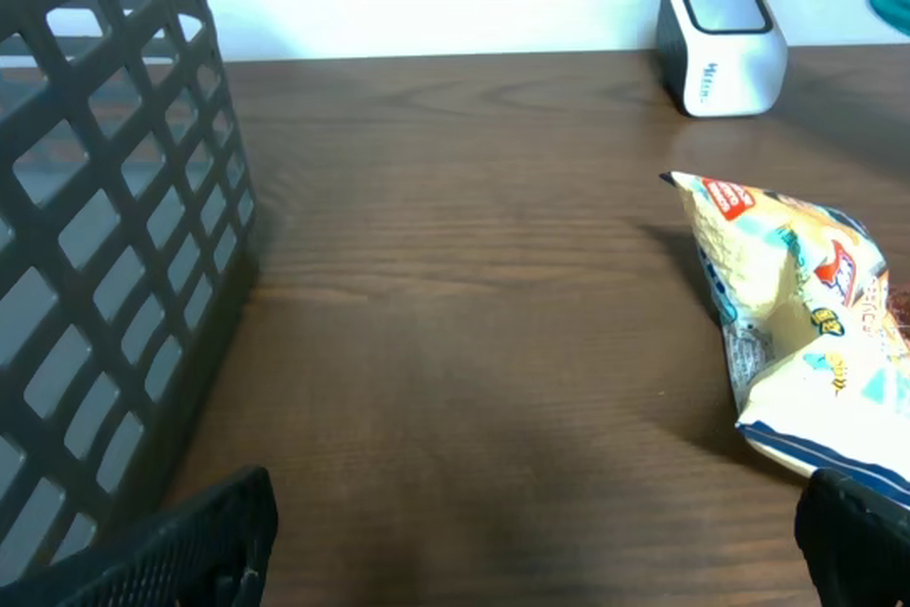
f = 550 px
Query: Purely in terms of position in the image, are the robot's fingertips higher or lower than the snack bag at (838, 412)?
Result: lower
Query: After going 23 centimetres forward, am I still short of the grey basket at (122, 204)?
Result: no
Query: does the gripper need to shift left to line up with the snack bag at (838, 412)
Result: no
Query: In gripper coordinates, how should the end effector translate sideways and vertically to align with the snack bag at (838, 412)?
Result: right 10.3 centimetres, down 4.1 centimetres
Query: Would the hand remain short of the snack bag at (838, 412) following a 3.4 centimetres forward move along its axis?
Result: yes
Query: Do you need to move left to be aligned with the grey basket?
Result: yes
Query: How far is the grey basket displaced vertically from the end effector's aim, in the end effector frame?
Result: up 2.3 centimetres
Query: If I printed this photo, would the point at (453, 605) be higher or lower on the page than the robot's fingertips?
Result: lower
